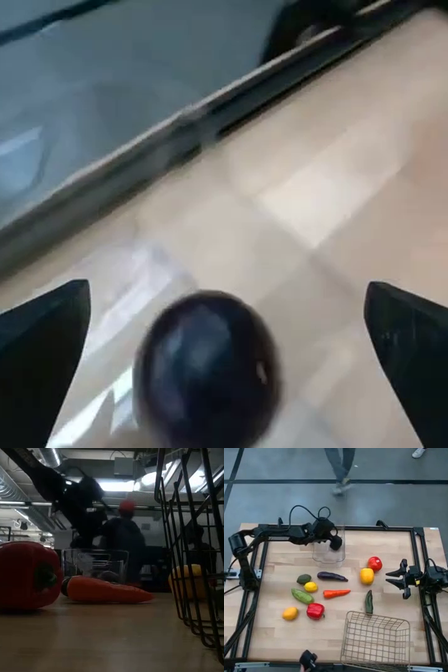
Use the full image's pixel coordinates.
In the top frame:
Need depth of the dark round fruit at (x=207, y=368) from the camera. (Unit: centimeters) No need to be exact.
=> Roughly 15 cm.
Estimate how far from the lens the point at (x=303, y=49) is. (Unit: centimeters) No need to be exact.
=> Roughly 33 cm.
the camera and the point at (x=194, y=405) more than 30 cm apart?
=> No.
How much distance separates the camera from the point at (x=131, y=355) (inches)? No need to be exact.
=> Roughly 8 in.
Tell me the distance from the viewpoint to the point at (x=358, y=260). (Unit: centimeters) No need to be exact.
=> Roughly 26 cm.
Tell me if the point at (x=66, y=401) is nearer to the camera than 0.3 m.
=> Yes.
